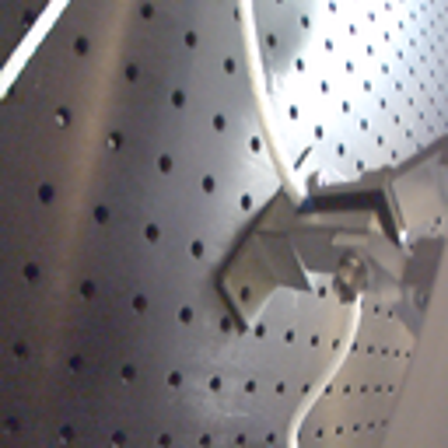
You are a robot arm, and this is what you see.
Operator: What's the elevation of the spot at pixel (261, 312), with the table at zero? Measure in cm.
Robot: 0.0 cm.
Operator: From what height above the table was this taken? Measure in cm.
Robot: 15.3 cm.
